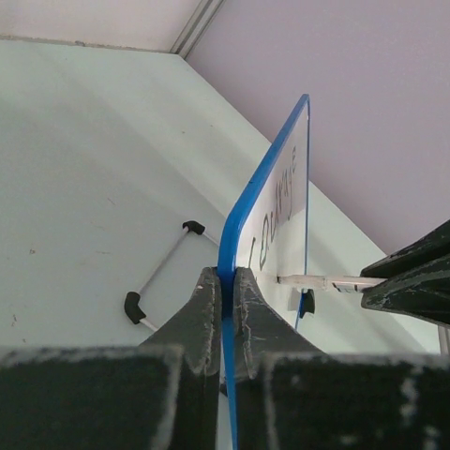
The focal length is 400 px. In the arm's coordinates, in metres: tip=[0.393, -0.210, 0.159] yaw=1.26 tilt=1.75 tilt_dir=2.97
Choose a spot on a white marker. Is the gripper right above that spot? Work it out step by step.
White marker: at (350, 285)
Going straight down, the gripper lands at: (71, 442)
Offset right in the picture: about 0.098 m
Offset up in the picture: about 0.065 m
Picture right, in the arm's axes = (cos(yaw), sin(yaw)) = (cos(1.26), sin(1.26)) = (0.306, 0.952)
Picture up, in the arm's axes = (-sin(yaw), cos(yaw)) = (-0.952, 0.306)
Move = offset right * picture right + offset up * picture up = 0.098 * (0.306, 0.952) + 0.065 * (-0.952, 0.306) = (-0.032, 0.113) m
New position = tip + move = (0.393, -0.210) + (-0.032, 0.113) = (0.361, -0.097) m
Distance to move = sqrt((-0.032)^2 + 0.113^2) = 0.117 m
Lined up (within 0.02 m)? 0.117 >= 0.02, so no
